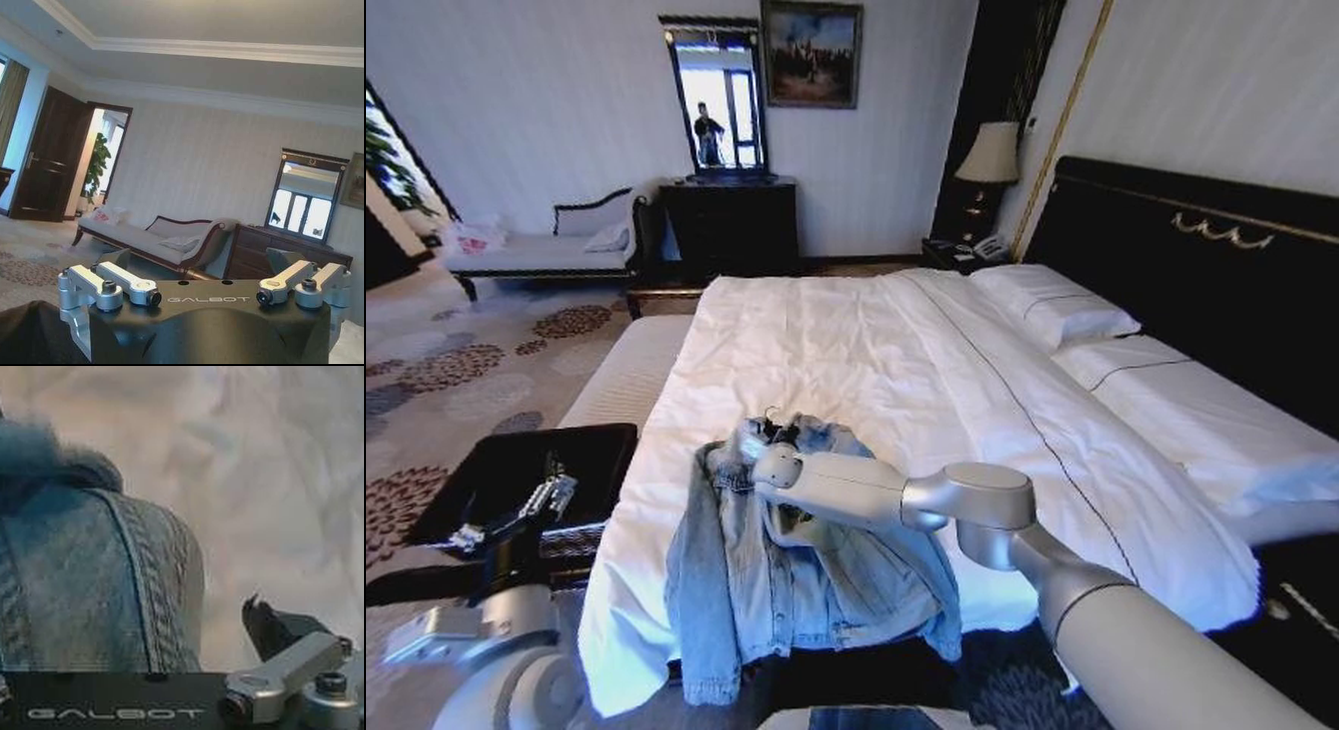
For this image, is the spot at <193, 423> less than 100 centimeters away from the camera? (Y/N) Y
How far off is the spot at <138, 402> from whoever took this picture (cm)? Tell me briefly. About 46.0 centimeters from the camera.
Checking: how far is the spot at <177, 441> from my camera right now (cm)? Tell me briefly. 48.8 centimeters from the camera.
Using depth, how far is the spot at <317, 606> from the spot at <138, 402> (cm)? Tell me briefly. Best guess: 24.4 centimeters.
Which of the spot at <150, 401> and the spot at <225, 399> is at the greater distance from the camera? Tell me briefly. Probably the spot at <225, 399>.
